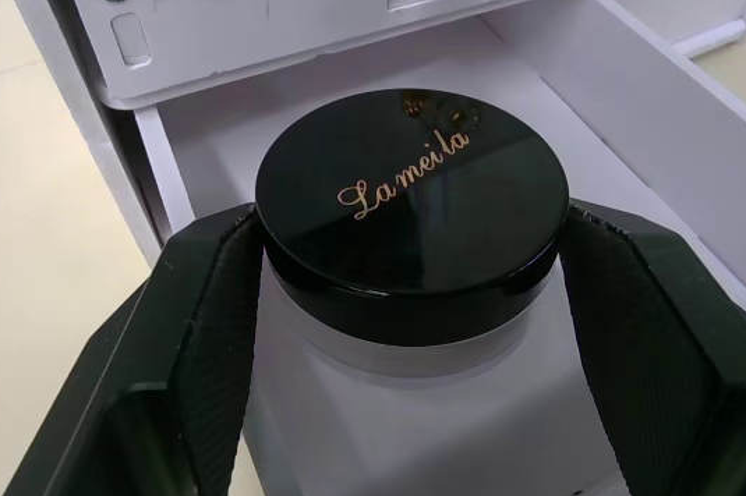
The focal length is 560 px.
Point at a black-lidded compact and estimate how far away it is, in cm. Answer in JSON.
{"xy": [412, 205], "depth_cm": 8.7}
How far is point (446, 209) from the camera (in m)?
0.087
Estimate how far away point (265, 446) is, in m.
0.083
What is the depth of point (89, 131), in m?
0.115
